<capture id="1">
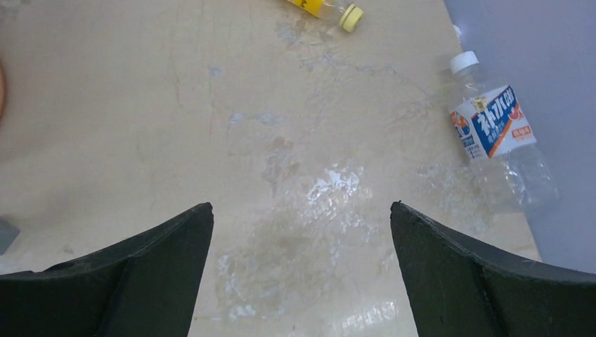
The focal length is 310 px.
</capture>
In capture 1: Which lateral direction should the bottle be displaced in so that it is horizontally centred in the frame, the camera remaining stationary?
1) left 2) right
1

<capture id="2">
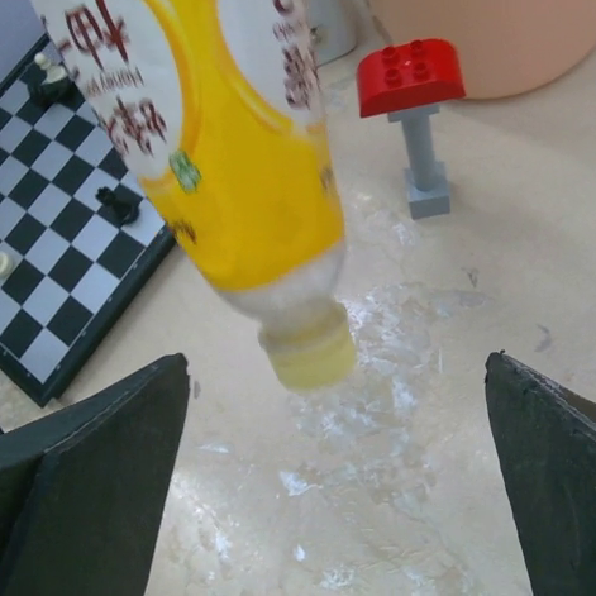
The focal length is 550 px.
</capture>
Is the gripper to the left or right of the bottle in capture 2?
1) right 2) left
1

